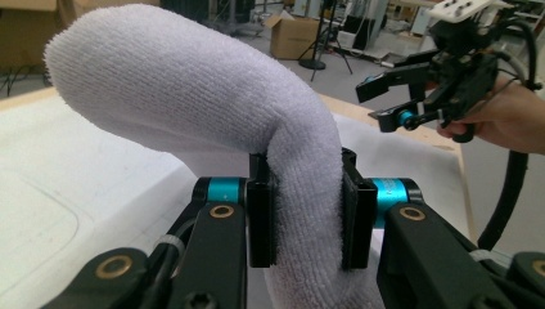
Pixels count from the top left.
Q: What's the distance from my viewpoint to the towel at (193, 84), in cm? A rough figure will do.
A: 8
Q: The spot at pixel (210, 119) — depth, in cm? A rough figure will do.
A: 9
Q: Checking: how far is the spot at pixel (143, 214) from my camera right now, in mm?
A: 225
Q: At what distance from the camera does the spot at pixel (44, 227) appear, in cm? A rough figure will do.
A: 20
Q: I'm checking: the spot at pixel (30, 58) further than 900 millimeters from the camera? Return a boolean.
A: True
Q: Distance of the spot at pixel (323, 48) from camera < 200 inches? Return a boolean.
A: True
